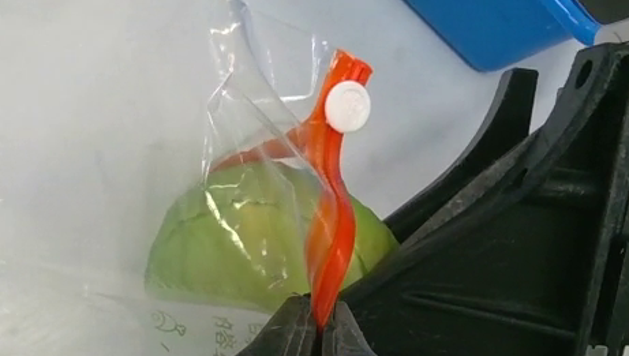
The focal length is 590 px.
Q: Of the point at (213, 74) and the point at (266, 229), is the latter farther from the camera?
A: No.
Q: What is the direct line distance between the point at (611, 325) and the point at (382, 287)? I need it in inches.
A: 2.7
Q: Distance, the point at (349, 12) to the point at (266, 229)? I need it in inches.
A: 13.9
Q: Estimate how far the point at (269, 225) lies from the point at (465, 34) in the physical scene. I need it in inches.
A: 14.9
Q: distance camera the point at (382, 287)
I need it in inches.
A: 6.8
Q: The point at (611, 325) is how far from the camera? I need it in inches.
A: 6.5
